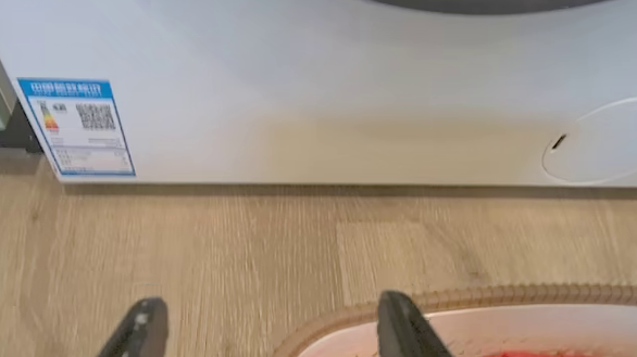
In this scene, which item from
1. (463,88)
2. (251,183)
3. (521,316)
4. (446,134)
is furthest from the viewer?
(251,183)

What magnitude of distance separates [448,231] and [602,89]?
177mm

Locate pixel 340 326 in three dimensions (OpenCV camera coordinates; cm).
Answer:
(1.2, 8.3, 29.2)

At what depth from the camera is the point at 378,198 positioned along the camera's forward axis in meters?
0.535

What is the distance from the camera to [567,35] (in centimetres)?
38.2

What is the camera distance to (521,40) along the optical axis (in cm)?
38.3

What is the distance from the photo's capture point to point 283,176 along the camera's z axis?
1.614ft

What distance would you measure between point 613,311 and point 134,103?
0.354 metres

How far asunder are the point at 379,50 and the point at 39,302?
13.51 inches

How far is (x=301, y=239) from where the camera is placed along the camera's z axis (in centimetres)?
49.7

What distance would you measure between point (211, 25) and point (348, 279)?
0.799 feet

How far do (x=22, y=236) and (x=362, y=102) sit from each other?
0.329 metres

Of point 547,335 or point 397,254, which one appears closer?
point 547,335

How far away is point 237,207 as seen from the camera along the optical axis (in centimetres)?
51.2

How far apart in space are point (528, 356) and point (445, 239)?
0.183 meters

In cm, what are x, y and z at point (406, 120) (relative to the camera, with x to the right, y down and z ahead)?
(6.9, -4.5, 44.0)

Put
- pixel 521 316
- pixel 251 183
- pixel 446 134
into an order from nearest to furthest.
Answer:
1. pixel 521 316
2. pixel 446 134
3. pixel 251 183

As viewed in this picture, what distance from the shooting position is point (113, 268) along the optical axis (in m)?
0.459

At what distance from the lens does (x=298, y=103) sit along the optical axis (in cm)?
41.7

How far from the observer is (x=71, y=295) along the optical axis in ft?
1.439

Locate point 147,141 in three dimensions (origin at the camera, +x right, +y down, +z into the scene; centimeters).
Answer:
(-14.2, -3.0, 44.2)

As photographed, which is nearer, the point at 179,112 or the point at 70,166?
the point at 179,112
